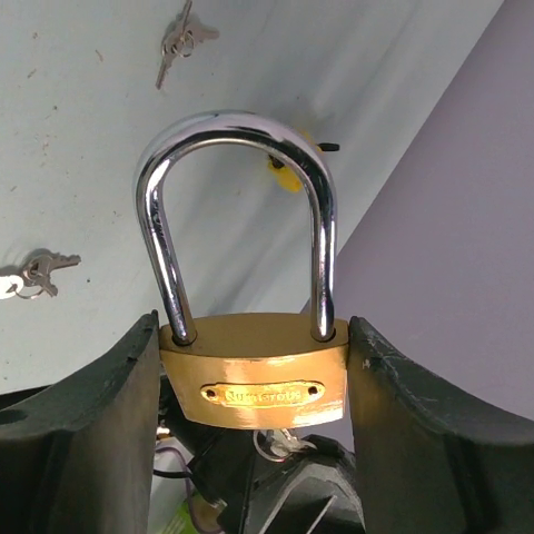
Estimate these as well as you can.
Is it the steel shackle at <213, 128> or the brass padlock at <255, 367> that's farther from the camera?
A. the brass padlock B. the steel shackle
A.
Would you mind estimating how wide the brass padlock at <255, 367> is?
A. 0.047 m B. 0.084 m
A.
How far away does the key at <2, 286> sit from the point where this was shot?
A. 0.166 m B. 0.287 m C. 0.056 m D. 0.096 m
B.
